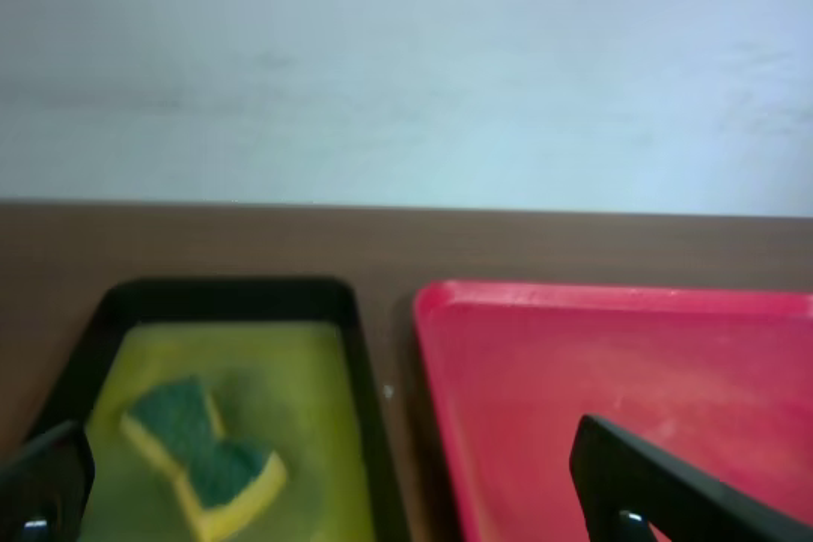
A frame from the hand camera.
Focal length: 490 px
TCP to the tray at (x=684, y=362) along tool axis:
240 mm
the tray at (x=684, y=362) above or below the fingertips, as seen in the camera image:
above
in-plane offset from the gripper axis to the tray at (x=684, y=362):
272 mm right, then 158 mm down
